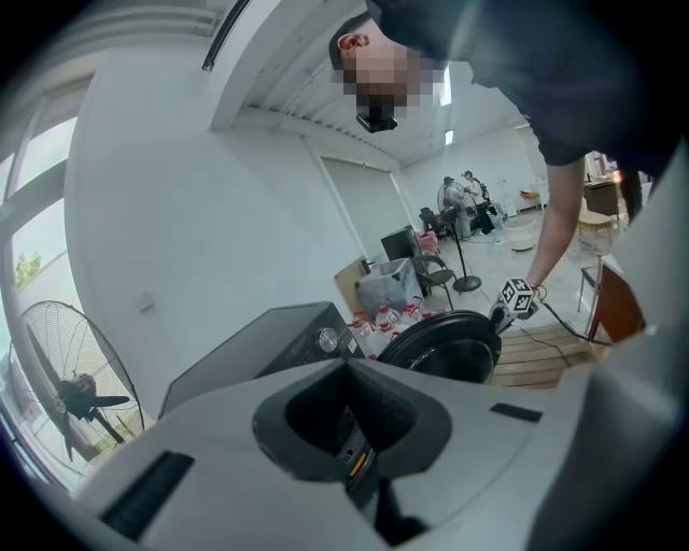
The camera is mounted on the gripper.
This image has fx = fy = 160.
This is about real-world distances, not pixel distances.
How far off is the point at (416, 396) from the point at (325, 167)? 2.43 metres
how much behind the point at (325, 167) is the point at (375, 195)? 0.91 metres
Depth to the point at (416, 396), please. 0.06 metres
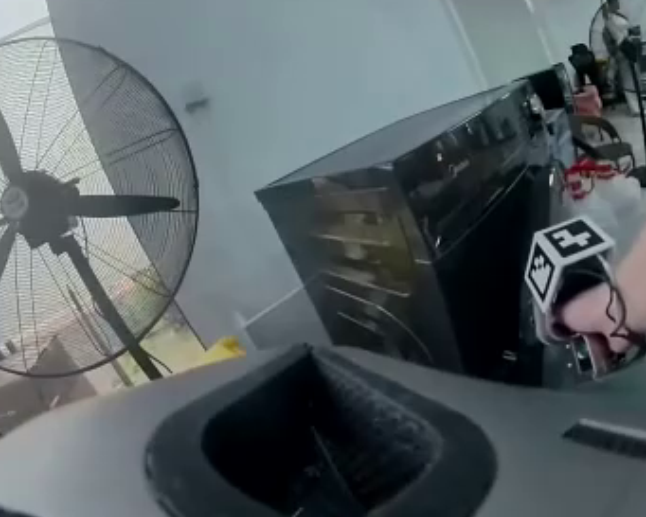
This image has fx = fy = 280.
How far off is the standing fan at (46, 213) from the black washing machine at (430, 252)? 0.83 metres
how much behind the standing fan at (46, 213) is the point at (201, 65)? 0.37 metres
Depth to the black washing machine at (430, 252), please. 0.36 metres
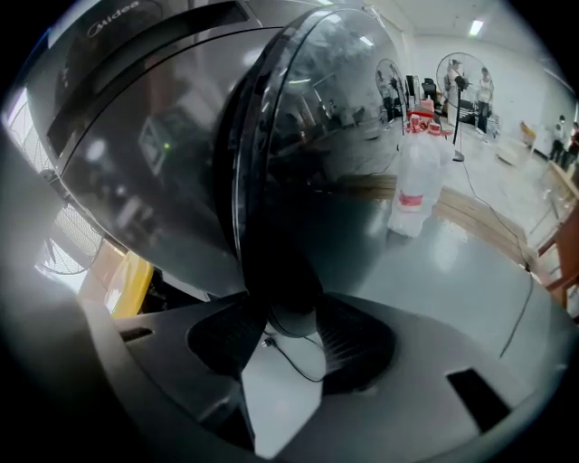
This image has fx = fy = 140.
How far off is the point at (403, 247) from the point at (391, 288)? 0.24 metres
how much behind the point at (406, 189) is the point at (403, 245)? 0.15 metres
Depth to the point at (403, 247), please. 0.60 metres
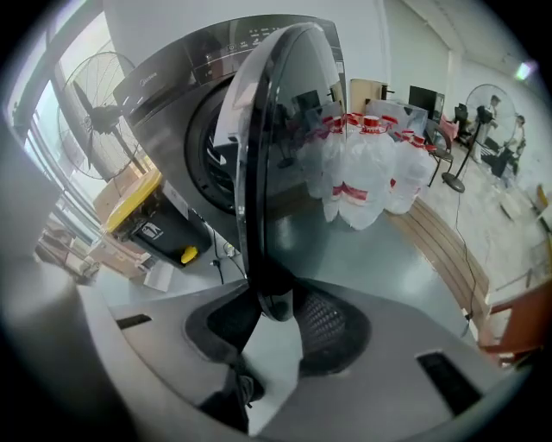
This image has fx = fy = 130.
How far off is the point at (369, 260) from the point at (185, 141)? 0.91 metres
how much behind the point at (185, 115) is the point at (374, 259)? 0.36 metres
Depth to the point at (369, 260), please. 0.60 metres
